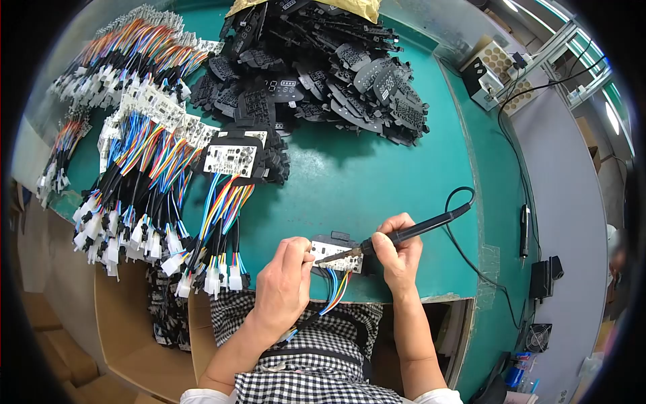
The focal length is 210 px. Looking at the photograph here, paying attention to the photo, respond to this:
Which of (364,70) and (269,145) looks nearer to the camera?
(269,145)

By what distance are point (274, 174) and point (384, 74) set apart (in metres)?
0.283

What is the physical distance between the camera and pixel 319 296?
287mm

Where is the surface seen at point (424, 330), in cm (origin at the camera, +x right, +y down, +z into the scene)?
(16.7, 20.3, 27.7)

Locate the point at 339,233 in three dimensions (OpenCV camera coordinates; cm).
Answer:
(2.1, 3.6, 31.5)

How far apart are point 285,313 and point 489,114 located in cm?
101.9

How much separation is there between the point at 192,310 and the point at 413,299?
52.7 cm

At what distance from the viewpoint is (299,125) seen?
0.348 meters

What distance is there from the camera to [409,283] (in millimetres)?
250

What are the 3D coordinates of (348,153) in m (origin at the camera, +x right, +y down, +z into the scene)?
(0.041, -0.101, 0.358)

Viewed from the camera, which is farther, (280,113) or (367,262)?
(280,113)

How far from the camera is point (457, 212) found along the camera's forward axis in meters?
0.206

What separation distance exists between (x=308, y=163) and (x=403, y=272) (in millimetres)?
221

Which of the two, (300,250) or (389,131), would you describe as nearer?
(300,250)

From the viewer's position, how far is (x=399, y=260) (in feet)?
0.766

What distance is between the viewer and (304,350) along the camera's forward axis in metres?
0.317

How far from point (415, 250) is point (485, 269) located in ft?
1.146

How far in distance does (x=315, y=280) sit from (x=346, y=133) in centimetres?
26.3

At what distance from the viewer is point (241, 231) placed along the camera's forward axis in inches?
10.91

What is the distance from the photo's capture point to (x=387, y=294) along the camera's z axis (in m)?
0.304

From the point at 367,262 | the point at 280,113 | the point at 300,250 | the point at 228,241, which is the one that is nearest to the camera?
the point at 300,250

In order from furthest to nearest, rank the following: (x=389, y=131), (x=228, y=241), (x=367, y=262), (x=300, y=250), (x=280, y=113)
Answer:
(x=389, y=131)
(x=280, y=113)
(x=367, y=262)
(x=228, y=241)
(x=300, y=250)

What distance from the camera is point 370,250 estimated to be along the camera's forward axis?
24.8 centimetres
